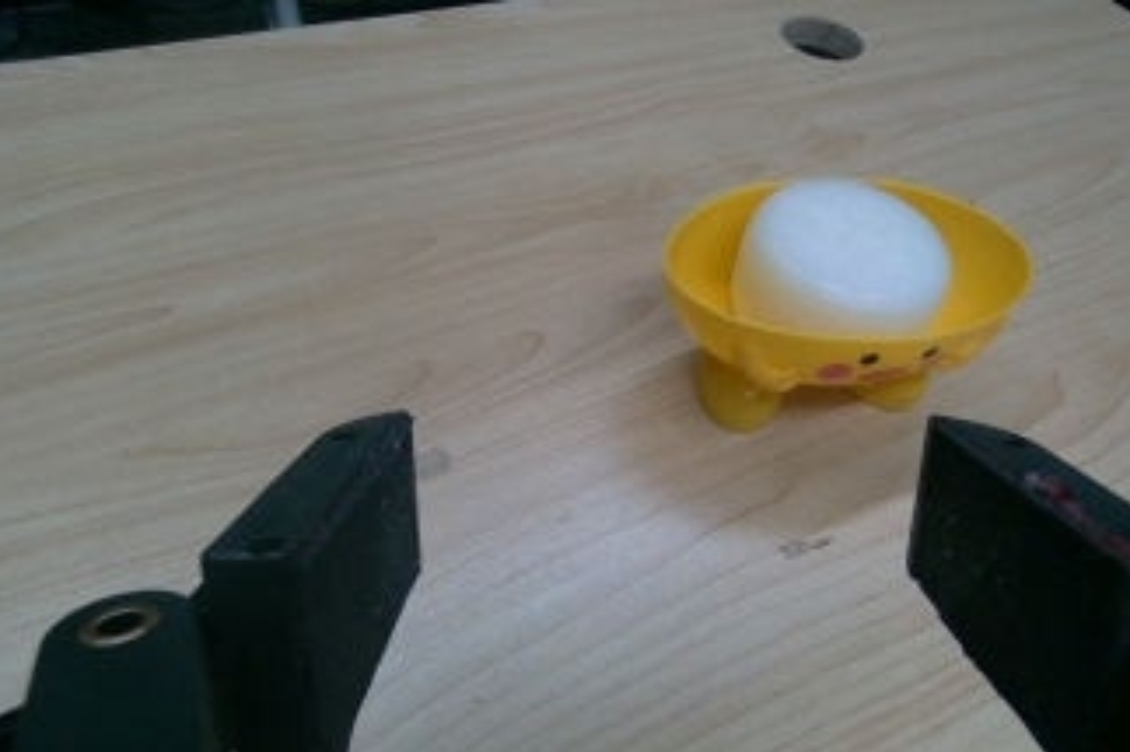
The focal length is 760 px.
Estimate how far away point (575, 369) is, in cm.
27.4
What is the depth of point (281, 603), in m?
0.067
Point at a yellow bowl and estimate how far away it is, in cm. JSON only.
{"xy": [764, 358], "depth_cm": 22.8}
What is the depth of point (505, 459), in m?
0.248
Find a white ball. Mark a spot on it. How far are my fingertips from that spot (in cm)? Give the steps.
Where the fingertips would meet: at (656, 470), depth ≈ 11.4 cm
White ball: at (844, 260), depth ≈ 22.7 cm
Forward = object depth - fingertip depth = 22.7 - 11.4 = 11.3 cm
Right of the fingertips ≈ 6.6 cm
Down from the fingertips ≈ -5.5 cm
Distance = √(forward² + right² + down²) = √(11.3² + 6.6² + (-5.5)²) = 14.2 cm
